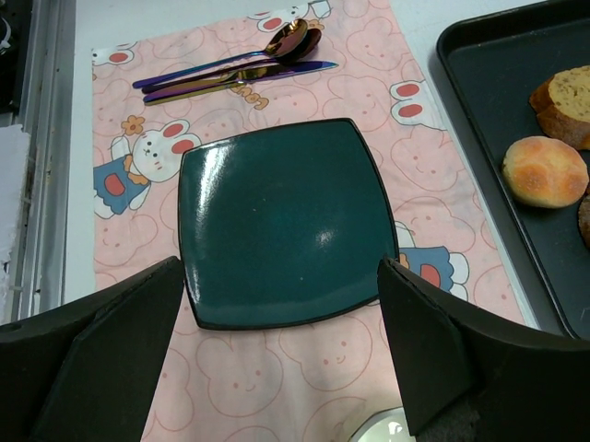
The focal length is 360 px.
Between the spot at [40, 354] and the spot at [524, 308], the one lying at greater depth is the spot at [524, 308].
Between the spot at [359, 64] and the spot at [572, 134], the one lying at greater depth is the spot at [359, 64].
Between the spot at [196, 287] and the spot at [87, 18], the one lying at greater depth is the spot at [87, 18].
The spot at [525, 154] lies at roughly 30.5cm from the camera.
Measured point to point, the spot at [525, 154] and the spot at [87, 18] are 53.4cm apart.
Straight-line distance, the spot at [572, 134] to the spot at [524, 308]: 17.1cm.
